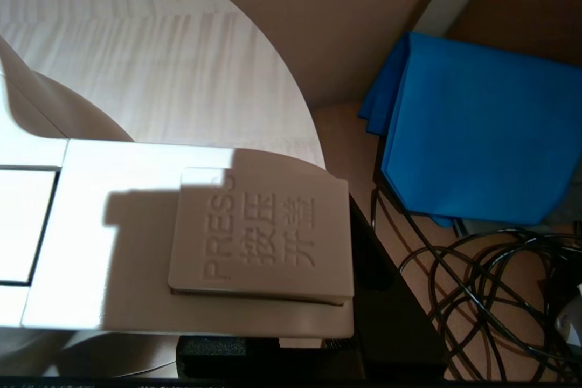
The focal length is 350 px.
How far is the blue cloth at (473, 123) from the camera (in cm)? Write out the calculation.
Actual span ≈ 23.9 cm
Opposite edges: (455, 216), (488, 48)
Apparent span = sqrt((488 - 455)^2 + (216 - 48)^2) = 171 px
Depth = focal length * actual span / apparent span = 350 * 23.9 / 171 = 48.9 cm
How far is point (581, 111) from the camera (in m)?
0.49
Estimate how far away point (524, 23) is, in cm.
46.3
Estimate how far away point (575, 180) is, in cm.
52.2
